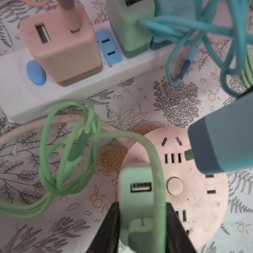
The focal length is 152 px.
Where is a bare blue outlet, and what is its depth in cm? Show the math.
Position in the image: (108, 47)
Opposite edges: (100, 30), (116, 63)
Apparent size = √((116 − 100)² + (63 − 30)²) = 37 px
Physical size ≈ 3.4 cm
Distance from the camera = focal length × physical size / apparent size = 152 × 3.4 / 37 = 14.0 cm
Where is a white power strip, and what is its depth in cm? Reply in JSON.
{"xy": [72, 85], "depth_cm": 13.3}
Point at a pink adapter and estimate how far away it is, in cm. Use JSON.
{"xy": [62, 44], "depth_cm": 9.1}
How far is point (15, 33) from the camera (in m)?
0.16
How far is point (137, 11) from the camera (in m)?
0.10
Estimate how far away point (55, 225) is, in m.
0.14
